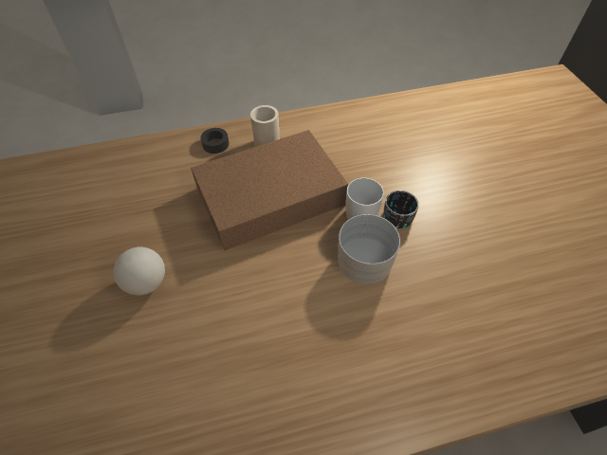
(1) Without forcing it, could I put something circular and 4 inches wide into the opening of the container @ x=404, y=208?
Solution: No.
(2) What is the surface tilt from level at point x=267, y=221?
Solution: Roughly 90 degrees.
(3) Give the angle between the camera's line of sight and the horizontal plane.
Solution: Roughly 53 degrees.
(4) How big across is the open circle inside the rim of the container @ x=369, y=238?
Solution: Roughly 3 inches.
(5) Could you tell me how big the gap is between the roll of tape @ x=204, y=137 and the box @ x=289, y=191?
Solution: Roughly 3 inches.
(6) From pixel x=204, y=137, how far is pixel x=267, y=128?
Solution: Roughly 5 inches.
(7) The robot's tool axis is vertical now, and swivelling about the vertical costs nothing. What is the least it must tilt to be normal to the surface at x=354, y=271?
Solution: Roughly 88 degrees.
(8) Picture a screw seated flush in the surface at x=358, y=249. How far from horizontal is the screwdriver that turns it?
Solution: Roughly 90 degrees.
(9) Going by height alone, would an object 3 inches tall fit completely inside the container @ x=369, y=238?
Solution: No.
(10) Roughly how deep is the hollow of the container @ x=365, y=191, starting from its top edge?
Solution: Roughly 2 inches.
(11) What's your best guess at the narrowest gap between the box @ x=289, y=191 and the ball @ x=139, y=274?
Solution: Roughly 3 inches.
